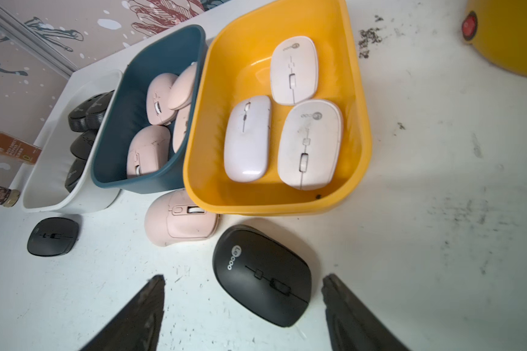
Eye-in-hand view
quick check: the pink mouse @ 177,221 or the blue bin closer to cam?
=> pink mouse
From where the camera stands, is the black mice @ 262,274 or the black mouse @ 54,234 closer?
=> black mice
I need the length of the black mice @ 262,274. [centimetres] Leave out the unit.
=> 9
